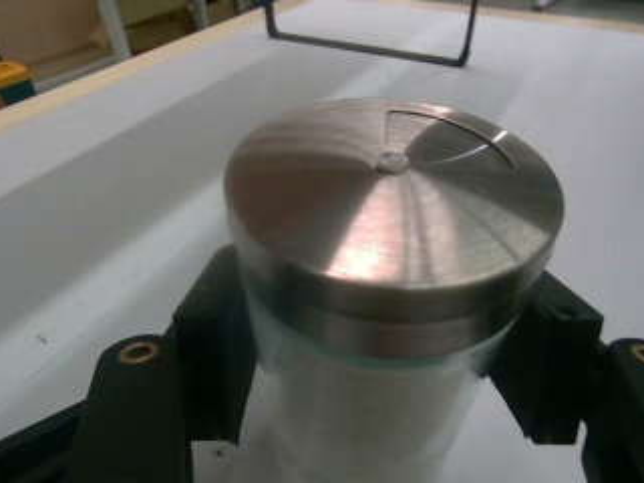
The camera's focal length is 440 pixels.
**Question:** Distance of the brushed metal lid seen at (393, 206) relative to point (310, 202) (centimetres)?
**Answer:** ~1.2 centimetres

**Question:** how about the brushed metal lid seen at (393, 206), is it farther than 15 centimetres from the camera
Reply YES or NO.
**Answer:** NO

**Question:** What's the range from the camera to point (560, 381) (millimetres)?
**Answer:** ~74 millimetres

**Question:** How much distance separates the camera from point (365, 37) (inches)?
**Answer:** ~19.6 inches

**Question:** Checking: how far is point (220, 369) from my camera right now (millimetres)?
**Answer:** ~73 millimetres

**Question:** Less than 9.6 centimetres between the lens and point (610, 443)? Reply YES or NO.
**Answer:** YES

